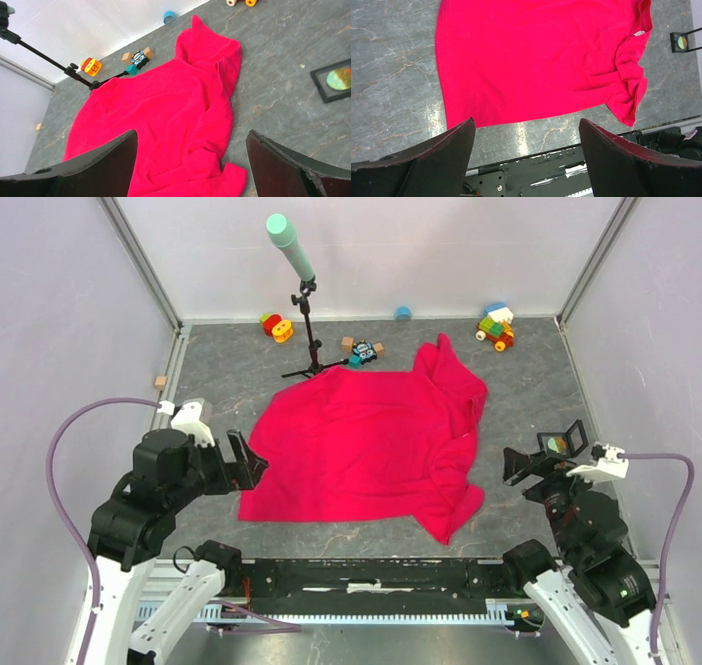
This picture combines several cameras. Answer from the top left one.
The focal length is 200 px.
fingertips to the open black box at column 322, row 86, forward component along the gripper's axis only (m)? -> 0.177 metres.
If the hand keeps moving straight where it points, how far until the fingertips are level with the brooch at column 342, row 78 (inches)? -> 6.8 inches.
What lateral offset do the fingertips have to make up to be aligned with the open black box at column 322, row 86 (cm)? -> 23.3 centimetres right.
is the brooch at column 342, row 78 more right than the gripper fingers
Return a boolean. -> True
